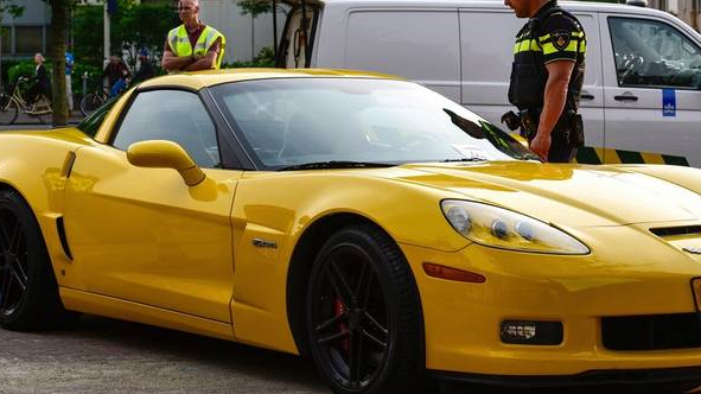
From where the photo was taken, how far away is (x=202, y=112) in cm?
700

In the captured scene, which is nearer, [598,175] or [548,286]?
[548,286]

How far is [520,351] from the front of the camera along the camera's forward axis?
5.38m

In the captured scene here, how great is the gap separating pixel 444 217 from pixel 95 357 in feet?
6.62

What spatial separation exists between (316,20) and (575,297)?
760 cm

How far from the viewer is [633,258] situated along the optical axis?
5.43m

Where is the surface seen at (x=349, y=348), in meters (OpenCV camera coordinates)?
(0.00, 0.52, 5.76)

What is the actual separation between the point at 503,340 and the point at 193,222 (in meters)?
1.63

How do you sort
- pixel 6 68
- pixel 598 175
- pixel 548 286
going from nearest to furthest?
pixel 548 286
pixel 598 175
pixel 6 68

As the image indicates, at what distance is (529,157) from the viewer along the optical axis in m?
7.03

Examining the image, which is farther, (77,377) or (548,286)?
(77,377)

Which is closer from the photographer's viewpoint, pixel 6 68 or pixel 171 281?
pixel 171 281

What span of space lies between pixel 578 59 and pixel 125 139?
251 centimetres

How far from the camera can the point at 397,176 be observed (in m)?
5.96

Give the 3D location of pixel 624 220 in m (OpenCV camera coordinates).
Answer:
(0.92, 0.08, 5.66)

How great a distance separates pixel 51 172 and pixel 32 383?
148cm

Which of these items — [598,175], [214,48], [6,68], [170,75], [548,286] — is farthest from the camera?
[6,68]

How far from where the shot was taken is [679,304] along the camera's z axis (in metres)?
5.43

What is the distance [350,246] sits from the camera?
573 cm

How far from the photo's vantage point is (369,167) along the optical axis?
6.30 m

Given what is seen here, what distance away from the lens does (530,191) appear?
5.83m

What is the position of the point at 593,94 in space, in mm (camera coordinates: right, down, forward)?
(1875, -791, 12926)

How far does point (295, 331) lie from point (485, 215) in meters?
0.92
